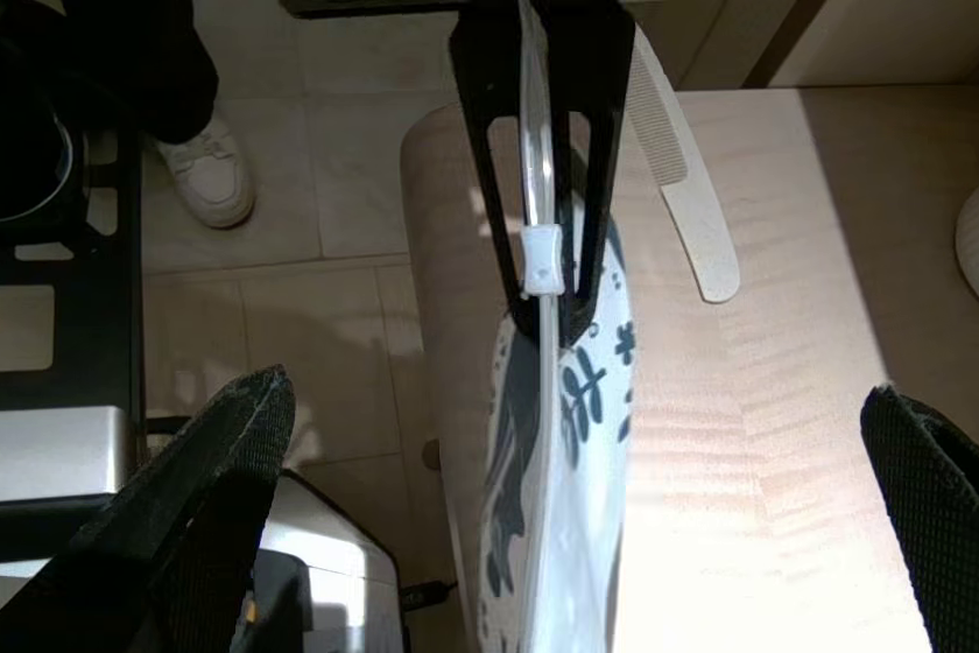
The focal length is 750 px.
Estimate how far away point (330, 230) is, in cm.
118.8
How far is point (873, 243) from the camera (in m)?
0.390
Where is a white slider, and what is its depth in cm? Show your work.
Location: (541, 259)
Endpoints: (540, 224), (544, 295)
Span in the image = sqrt((544 - 540)^2 + (295 - 224)^2) = 71 px
Physical span ≈ 1.3 cm
Distance from the camera = focal length * physical span / span in the image = 750 * 1.3 / 71 = 13.7 cm
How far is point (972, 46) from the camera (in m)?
0.407
